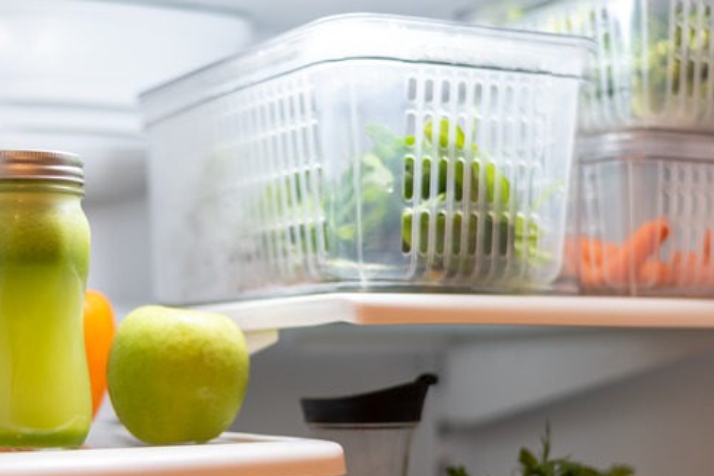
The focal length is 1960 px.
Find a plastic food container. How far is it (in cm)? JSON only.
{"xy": [364, 159], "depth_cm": 115.1}
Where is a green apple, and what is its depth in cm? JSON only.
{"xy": [177, 374], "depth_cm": 108.3}
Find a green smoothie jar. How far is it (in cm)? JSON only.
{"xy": [18, 300], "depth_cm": 104.9}
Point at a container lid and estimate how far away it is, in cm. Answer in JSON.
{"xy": [373, 48], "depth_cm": 114.9}
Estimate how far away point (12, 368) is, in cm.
104.9
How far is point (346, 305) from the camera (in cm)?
111.2
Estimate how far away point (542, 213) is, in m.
1.204
